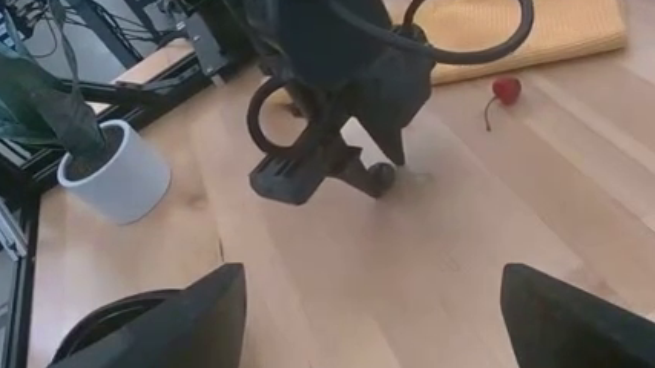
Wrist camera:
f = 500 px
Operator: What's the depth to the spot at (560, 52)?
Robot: about 0.44 m
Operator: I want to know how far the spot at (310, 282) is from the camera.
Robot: about 0.41 m
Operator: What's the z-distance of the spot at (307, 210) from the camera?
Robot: about 0.46 m
